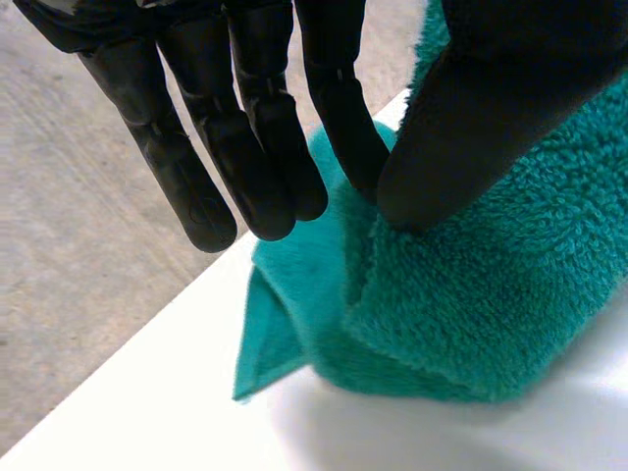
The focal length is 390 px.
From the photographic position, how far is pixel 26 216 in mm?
469

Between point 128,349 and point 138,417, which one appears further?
point 128,349

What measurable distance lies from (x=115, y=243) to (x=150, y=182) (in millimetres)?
99

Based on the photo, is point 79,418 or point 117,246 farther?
point 117,246

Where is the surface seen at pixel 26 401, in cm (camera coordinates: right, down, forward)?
(-34.7, 19.7, 46.0)

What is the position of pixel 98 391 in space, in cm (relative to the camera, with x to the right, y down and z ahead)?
(-23.4, 16.5, 41.3)

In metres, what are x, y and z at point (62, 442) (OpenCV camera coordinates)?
(-0.231, 0.186, 0.349)

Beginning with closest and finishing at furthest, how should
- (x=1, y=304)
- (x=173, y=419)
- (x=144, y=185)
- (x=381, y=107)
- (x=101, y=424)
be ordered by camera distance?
(x=173, y=419)
(x=101, y=424)
(x=1, y=304)
(x=144, y=185)
(x=381, y=107)

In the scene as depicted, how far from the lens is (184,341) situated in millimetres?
365

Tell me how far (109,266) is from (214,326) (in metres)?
0.253

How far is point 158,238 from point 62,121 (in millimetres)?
192

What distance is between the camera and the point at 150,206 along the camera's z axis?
54.6 cm

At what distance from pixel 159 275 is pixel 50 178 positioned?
18.3cm

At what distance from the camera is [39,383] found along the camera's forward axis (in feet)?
1.534

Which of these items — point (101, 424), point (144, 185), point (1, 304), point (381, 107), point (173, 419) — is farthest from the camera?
point (381, 107)

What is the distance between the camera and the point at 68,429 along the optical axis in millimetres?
371

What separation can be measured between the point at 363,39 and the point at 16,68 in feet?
1.925

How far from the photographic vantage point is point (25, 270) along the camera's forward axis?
0.466 m

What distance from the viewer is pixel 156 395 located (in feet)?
0.987

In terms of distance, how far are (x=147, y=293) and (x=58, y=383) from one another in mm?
148

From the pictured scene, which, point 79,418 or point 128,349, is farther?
point 128,349

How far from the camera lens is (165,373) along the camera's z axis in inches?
12.94

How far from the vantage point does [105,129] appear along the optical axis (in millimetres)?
520
